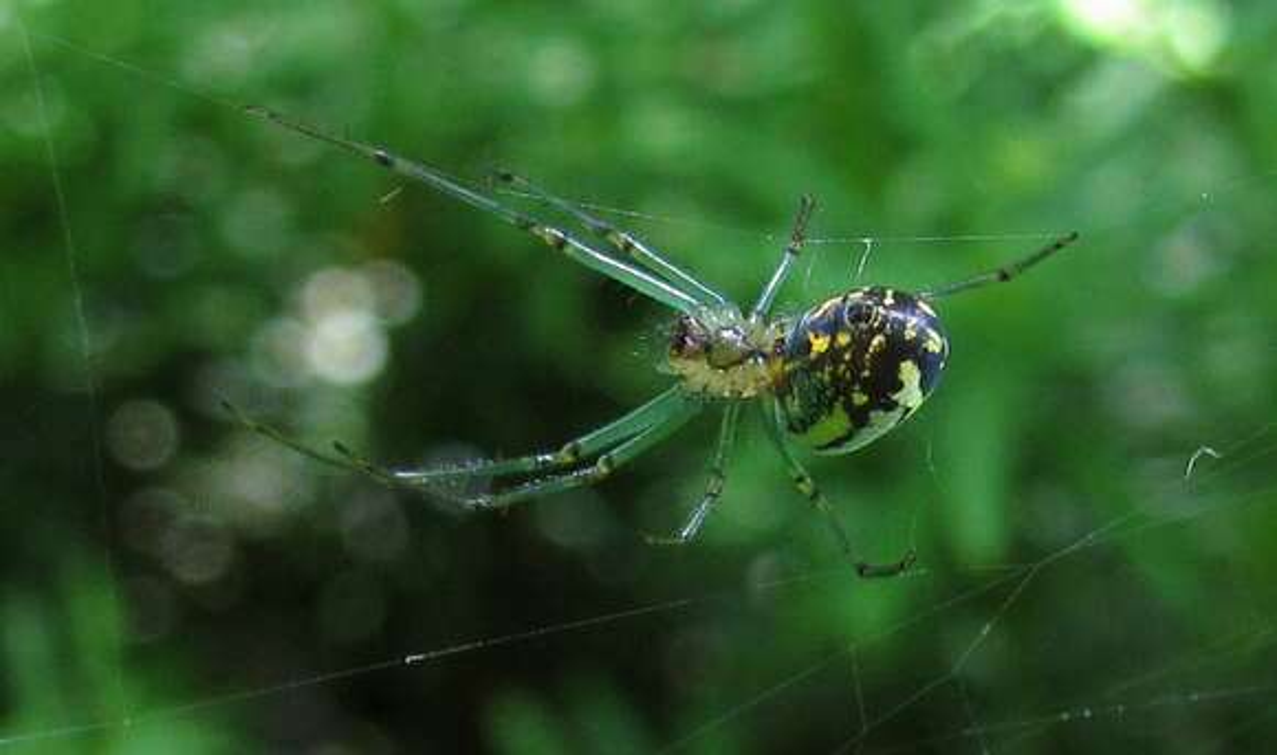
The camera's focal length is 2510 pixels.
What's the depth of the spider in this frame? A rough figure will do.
0.06 m
